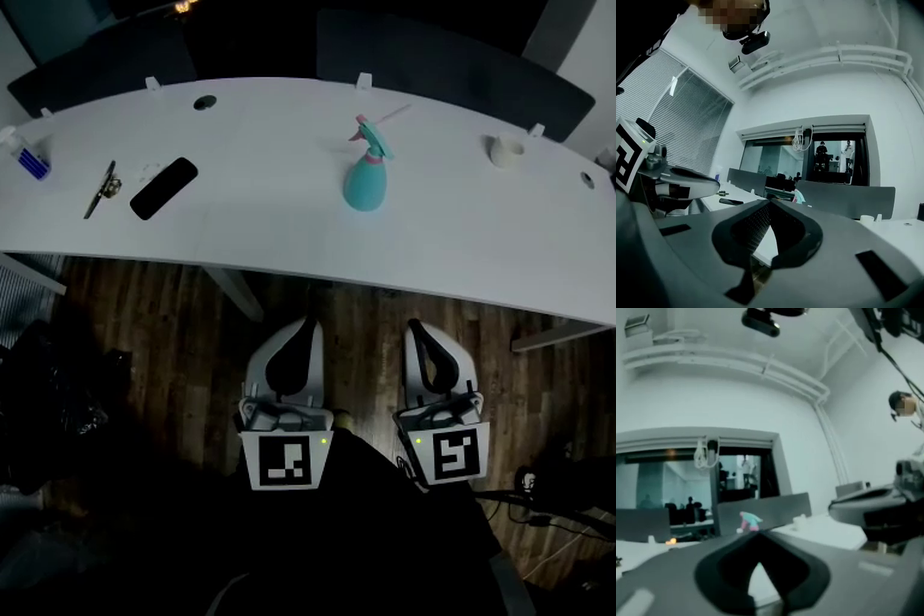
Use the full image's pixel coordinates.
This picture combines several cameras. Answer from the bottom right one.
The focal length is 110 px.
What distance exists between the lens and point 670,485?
3.642 ft

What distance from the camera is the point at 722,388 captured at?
4.336 ft

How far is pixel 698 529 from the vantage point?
1.149m

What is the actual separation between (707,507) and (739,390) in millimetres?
1665

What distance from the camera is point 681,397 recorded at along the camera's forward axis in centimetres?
100.8

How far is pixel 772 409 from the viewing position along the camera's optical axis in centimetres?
157.4

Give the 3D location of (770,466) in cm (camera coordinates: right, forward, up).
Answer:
(0.6, 150.5, -6.4)

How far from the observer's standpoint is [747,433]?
1.291 meters

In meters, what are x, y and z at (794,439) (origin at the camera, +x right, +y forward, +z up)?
(0.335, 1.511, 0.297)

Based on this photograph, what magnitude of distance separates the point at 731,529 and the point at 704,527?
91.2 cm

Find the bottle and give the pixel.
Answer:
(748, 522)

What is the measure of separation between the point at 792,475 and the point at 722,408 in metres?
1.124

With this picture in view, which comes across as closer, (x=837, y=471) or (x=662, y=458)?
(x=662, y=458)

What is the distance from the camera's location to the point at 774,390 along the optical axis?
1837 mm

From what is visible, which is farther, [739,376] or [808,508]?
[739,376]

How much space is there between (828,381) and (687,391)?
8.697 feet

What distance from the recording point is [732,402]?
128.9cm

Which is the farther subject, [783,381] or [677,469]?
[783,381]
